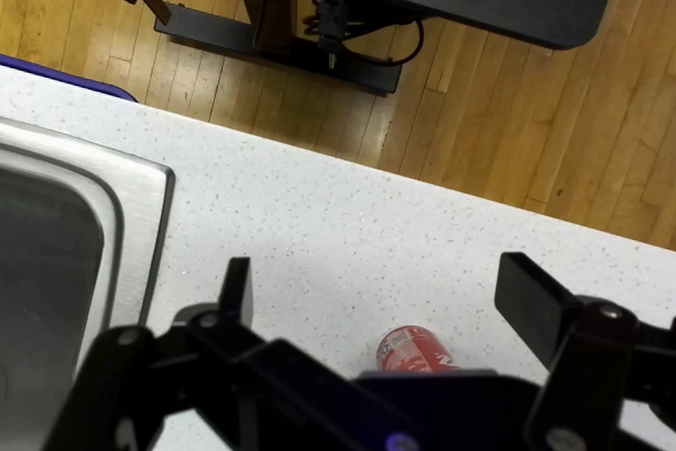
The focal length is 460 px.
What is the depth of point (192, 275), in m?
0.392
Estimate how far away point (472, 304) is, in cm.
39.3
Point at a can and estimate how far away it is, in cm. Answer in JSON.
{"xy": [412, 350], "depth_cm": 34.5}
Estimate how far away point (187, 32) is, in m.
1.168
